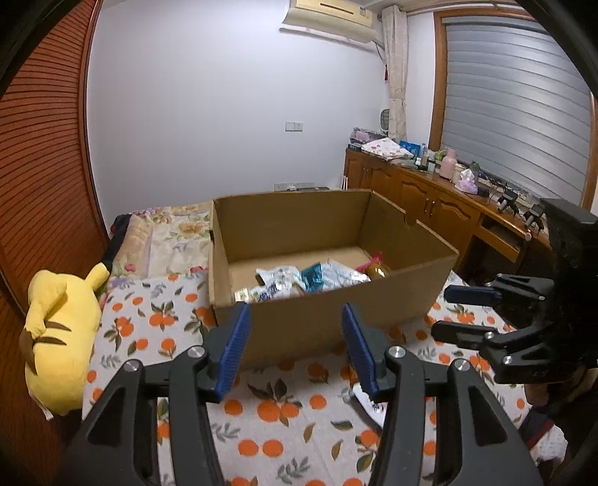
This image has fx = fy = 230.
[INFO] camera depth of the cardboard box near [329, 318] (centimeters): 21.9
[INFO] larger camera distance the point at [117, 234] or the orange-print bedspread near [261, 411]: point at [117, 234]
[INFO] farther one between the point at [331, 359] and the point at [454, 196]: point at [454, 196]
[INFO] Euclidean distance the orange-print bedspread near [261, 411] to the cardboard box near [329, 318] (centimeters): 12.7
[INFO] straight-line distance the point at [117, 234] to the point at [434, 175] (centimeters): 205.3
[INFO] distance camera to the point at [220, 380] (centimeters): 6.4
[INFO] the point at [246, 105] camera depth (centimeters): 165.8
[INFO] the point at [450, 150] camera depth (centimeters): 133.3
